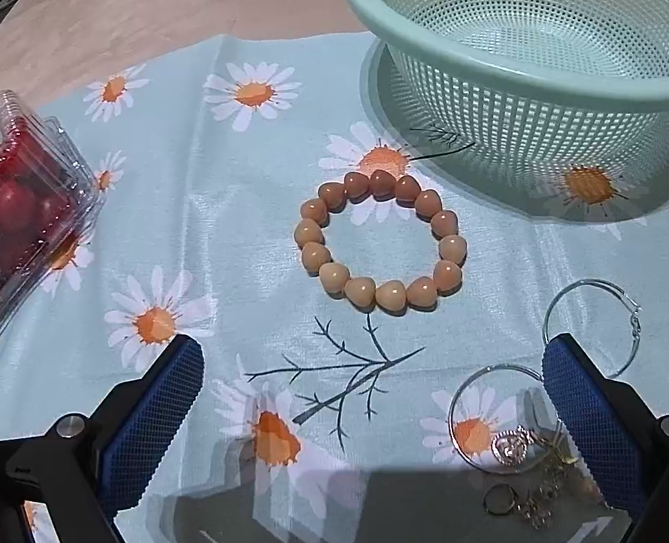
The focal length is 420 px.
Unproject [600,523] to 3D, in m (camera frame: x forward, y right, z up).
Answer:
(0.111, 0.092, -0.097)

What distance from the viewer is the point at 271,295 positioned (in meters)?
0.18

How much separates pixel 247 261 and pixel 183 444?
0.274 feet

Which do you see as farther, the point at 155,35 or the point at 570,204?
the point at 155,35

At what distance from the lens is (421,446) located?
14.1 centimetres

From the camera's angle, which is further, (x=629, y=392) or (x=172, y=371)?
(x=172, y=371)

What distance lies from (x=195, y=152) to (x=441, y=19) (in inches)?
7.36

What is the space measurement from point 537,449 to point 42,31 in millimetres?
732

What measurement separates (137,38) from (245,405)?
1.125 feet

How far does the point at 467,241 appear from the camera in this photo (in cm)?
17.6

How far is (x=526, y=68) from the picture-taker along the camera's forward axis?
0.393 ft

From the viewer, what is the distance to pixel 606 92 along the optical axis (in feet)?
0.36

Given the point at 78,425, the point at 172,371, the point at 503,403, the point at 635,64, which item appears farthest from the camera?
the point at 635,64

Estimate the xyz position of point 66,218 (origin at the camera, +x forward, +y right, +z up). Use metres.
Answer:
(0.215, -0.161, 0.026)

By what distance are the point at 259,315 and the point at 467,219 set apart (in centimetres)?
9.9

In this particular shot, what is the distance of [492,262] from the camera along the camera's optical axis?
0.17m

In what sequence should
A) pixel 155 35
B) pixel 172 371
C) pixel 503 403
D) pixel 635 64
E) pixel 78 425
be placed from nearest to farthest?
pixel 78 425 → pixel 172 371 → pixel 503 403 → pixel 635 64 → pixel 155 35

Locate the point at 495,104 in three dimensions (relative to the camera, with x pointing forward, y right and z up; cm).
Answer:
(15.1, 6.4, 6.6)

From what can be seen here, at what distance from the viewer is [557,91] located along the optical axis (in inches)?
4.61

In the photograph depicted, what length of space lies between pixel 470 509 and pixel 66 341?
19.7 centimetres

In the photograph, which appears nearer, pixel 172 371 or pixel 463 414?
pixel 172 371

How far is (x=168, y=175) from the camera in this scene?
0.708 ft

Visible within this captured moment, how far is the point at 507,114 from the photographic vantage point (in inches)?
6.04
